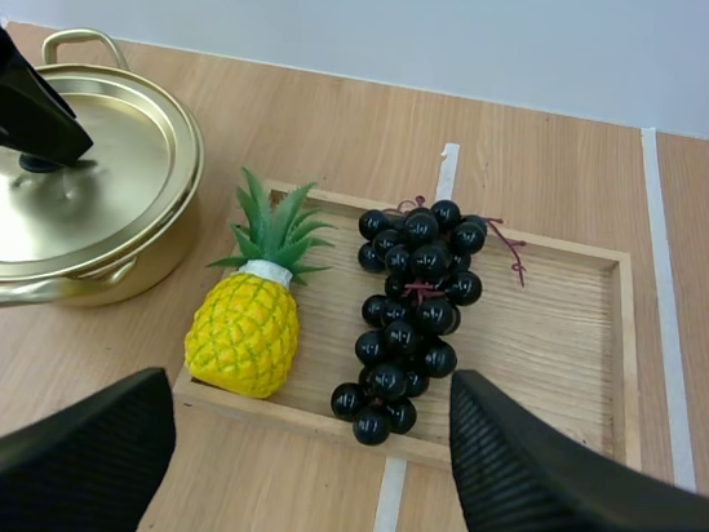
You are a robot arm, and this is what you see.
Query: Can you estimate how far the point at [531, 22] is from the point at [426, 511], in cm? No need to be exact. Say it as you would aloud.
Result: Thirty-four centimetres.
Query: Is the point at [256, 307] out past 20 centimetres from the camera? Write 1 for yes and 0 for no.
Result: 1
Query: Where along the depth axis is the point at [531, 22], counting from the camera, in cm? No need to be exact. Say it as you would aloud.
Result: Thirty-seven centimetres.
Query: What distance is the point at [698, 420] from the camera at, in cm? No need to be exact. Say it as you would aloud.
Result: Thirty centimetres.
